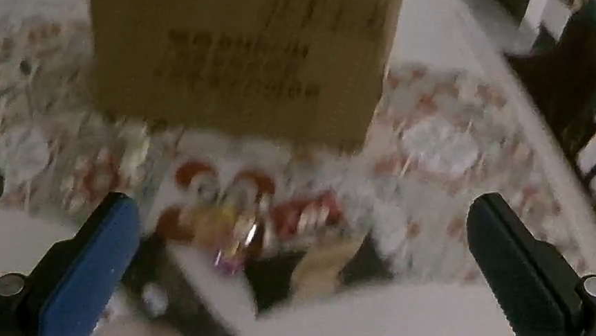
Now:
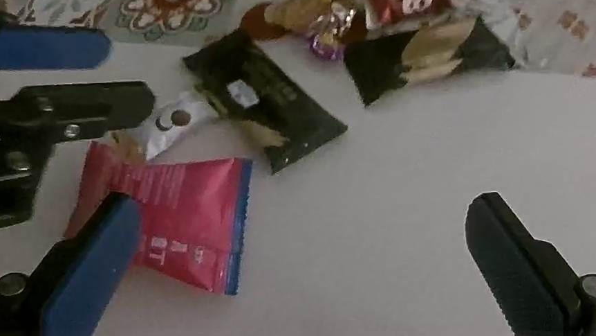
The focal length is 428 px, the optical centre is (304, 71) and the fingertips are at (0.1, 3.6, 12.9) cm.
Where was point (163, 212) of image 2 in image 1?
out of view
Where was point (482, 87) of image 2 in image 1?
[364, 298]
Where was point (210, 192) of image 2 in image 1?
out of view
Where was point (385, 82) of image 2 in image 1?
[274, 298]
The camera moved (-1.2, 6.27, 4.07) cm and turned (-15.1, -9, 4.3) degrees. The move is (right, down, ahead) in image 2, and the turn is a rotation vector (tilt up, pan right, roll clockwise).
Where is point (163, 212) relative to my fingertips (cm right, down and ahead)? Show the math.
Match in image 1: out of view, so can't triangulate
Estimated depth: about 15.3 cm
Right of the camera: about -5.4 cm
Down from the camera: about 5.5 cm
From the fingertips = (right, down, depth) - fingertips = (-5.4, 5.5, 15.3) - (0.1, 3.6, 12.9) = (-5.5, 1.9, 2.4) cm
Between the fingers? no
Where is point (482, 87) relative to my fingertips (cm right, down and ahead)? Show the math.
Match in image 1: (364, 298)
Lens distortion: too large to triangulate
Estimated depth: about 21.5 cm
Right of the camera: about 9.6 cm
Down from the camera: about 0.9 cm
From the fingertips = (right, down, depth) - fingertips = (9.6, 0.9, 21.5) - (0.1, 3.6, 12.9) = (9.5, -2.7, 8.6) cm
Between the fingers? no
